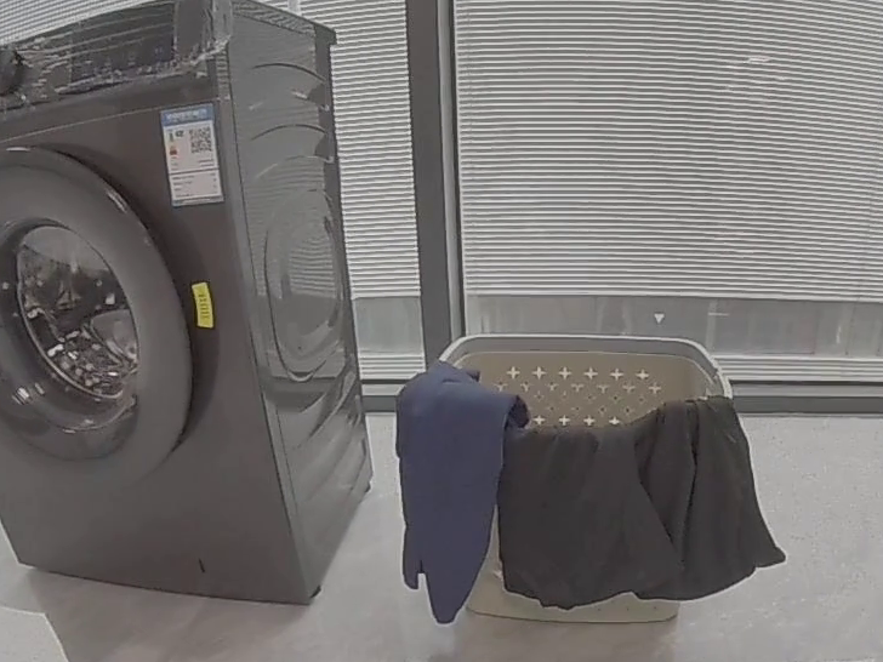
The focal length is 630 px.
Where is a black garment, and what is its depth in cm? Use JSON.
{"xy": [644, 508], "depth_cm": 72.6}
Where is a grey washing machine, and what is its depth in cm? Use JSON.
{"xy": [118, 192], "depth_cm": 64.6}
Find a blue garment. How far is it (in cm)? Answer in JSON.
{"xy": [450, 417], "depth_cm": 71.6}
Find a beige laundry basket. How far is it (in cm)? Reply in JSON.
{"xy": [570, 378], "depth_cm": 97.4}
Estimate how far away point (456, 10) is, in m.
1.224
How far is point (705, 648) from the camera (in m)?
0.829
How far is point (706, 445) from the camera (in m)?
0.705
